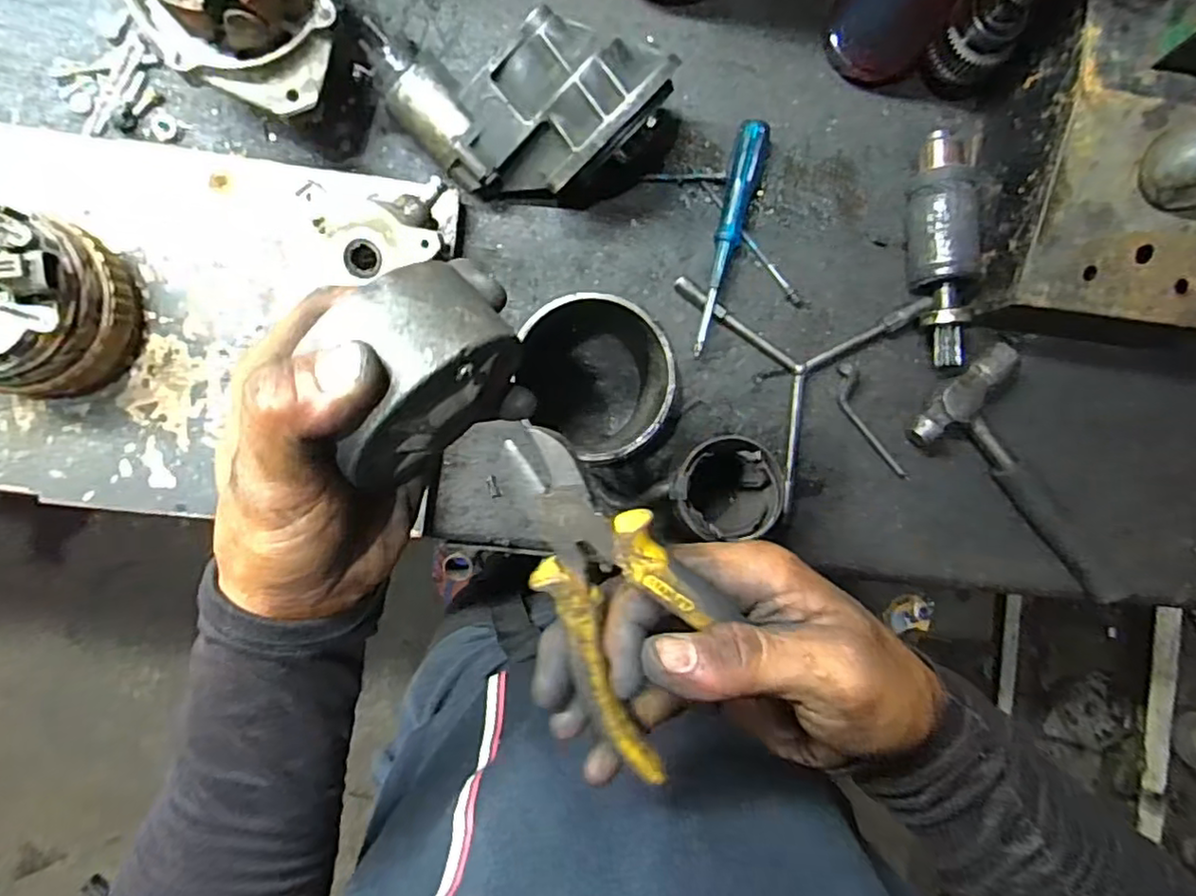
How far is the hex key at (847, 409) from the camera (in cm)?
55.6
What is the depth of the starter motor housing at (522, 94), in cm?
47.9
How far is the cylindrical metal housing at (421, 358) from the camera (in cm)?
23.6
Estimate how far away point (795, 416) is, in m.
0.531
